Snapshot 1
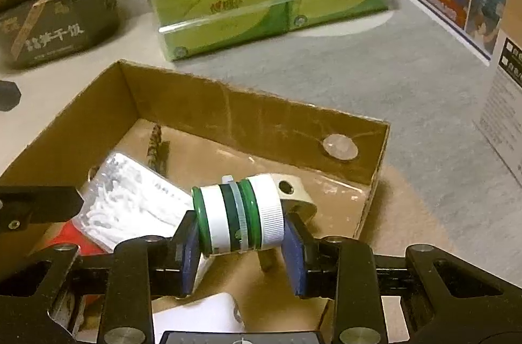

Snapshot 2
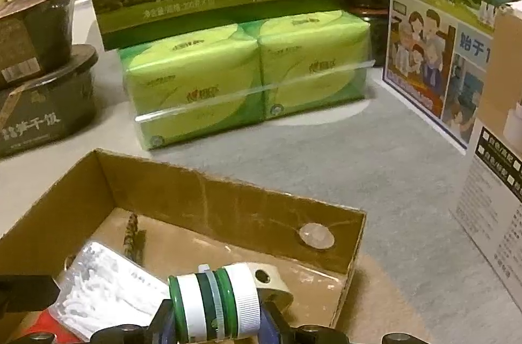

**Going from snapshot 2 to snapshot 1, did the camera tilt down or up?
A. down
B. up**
A

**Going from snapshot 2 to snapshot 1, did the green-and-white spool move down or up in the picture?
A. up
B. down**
A

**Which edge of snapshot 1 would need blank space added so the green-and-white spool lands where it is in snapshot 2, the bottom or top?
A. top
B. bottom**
A

